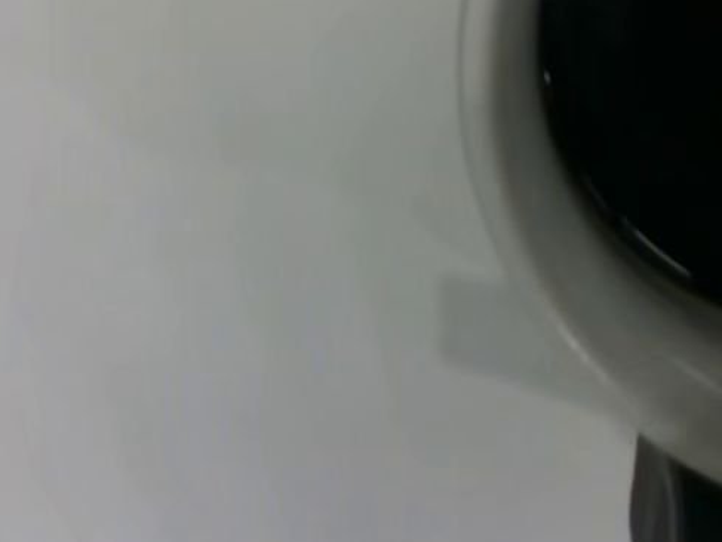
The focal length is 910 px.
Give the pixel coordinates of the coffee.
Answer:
(712, 94)

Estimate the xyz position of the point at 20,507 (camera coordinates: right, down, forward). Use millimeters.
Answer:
(-106, 74, 294)

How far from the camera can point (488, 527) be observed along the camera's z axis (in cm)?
23.1

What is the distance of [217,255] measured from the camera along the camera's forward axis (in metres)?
0.226

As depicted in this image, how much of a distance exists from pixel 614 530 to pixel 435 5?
0.130m

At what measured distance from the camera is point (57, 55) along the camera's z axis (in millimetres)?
218

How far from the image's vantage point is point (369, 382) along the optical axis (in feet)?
0.739

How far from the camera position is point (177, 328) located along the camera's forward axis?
9.45 inches

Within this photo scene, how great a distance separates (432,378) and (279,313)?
0.135 ft

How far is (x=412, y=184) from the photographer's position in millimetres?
198

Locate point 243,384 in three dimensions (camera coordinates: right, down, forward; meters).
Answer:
(-0.031, 0.030, 0.240)

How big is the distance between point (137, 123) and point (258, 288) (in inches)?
1.90

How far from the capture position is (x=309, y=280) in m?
0.219

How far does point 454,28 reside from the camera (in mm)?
181

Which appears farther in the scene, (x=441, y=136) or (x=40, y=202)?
(x=40, y=202)

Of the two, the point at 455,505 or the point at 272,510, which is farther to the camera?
the point at 272,510

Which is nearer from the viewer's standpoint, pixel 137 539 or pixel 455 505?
pixel 455 505

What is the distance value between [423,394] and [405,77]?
0.256 feet
